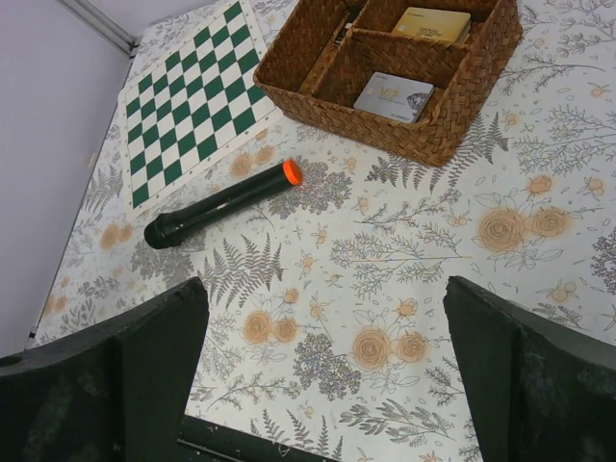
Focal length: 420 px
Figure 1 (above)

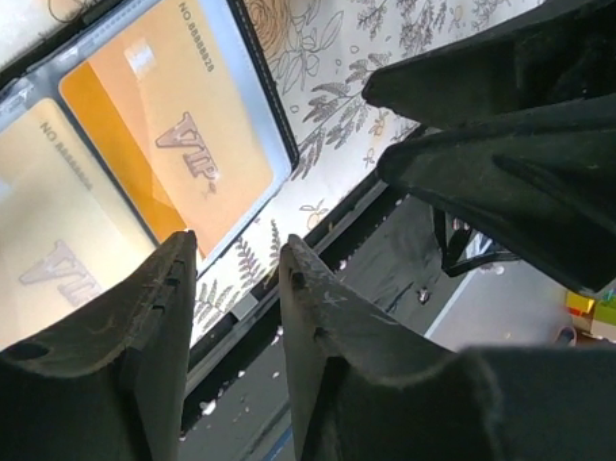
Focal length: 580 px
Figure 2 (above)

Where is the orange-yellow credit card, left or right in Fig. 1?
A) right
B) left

A) right

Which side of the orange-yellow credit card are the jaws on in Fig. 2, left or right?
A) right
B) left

A) right

